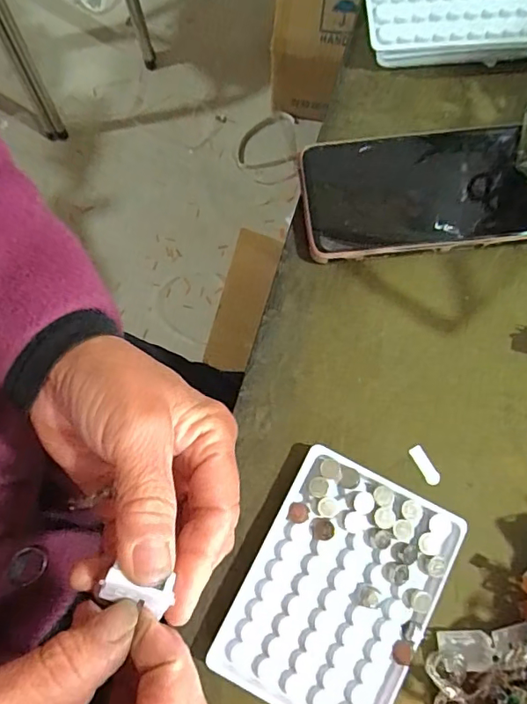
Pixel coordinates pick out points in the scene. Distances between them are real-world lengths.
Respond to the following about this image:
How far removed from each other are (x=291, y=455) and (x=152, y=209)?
0.97m

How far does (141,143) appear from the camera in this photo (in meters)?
1.21

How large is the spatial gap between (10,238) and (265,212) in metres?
0.95

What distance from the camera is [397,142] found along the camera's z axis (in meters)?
0.35

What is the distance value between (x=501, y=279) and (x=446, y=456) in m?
0.12

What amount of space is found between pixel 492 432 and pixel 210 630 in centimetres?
19.5

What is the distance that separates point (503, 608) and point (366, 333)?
0.557ft

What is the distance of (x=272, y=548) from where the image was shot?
28.3cm

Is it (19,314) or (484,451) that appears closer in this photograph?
(19,314)

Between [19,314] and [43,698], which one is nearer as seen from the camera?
[43,698]

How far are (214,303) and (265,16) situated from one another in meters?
0.64

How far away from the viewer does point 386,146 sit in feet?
1.14

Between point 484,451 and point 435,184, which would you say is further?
point 435,184

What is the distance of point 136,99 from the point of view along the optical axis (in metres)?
1.23

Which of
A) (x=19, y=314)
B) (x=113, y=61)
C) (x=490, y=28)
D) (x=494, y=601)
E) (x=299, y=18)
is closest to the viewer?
(x=19, y=314)

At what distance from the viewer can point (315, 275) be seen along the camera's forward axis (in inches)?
13.15

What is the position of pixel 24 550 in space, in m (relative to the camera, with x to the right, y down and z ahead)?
(-0.159, 0.132, 0.335)

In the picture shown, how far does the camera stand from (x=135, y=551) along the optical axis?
19.5 centimetres

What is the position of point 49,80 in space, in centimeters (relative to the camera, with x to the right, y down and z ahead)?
(-49.0, -61.7, 122.1)

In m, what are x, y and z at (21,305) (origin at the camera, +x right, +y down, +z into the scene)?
(-0.112, -0.021, 0.240)

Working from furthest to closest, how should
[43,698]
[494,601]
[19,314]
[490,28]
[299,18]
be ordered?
[299,18]
[490,28]
[494,601]
[19,314]
[43,698]

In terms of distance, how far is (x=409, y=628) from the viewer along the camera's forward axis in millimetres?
269

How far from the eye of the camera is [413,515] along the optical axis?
281 millimetres
